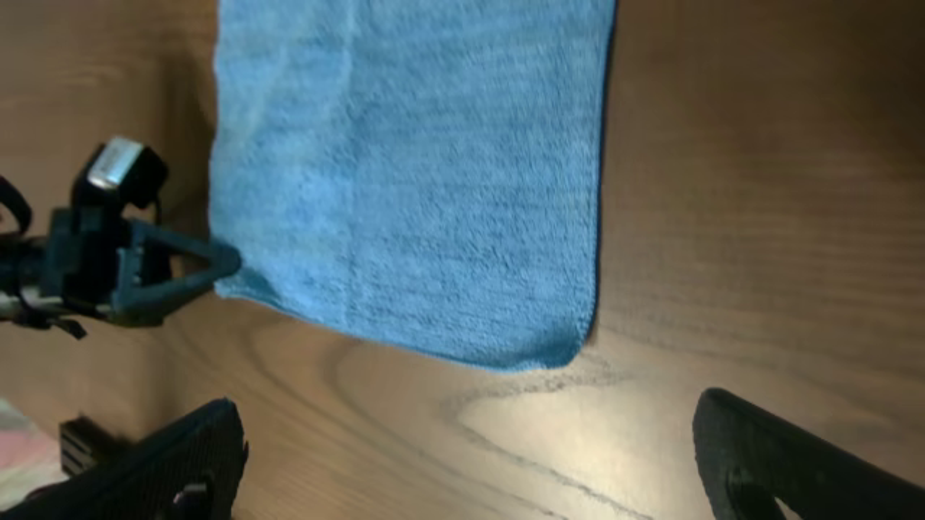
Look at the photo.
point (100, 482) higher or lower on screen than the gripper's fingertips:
Lower.
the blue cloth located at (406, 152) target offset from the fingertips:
3 cm left, 2 cm up, 19 cm forward.
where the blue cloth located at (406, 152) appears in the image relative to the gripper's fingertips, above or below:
Above.
